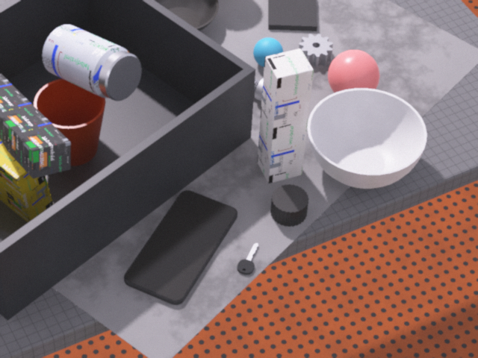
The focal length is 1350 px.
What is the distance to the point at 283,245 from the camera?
1.603 m

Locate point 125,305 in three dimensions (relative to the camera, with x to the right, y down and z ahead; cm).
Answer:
(-12.8, 14.4, 153.6)

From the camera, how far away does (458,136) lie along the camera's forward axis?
173.3 cm

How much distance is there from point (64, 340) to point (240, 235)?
9.68 inches

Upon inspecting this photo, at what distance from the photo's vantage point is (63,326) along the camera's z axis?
1514 mm

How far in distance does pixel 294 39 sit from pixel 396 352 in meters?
0.812

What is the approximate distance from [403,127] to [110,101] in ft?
1.237

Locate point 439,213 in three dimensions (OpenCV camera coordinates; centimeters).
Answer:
(39.4, 6.8, 266.3)

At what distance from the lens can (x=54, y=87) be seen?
1.653m

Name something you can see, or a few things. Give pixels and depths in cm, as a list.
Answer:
- key (247, 262): 157.8 cm
- ball (266, 49): 177.2 cm

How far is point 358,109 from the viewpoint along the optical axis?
1.708m

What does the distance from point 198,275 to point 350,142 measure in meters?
0.288

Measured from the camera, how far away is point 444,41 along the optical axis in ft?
6.067

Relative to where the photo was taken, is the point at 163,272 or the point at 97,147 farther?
the point at 97,147

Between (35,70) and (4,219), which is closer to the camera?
(4,219)

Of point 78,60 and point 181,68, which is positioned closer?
point 78,60

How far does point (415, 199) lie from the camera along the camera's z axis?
1.678 m

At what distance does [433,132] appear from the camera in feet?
5.693
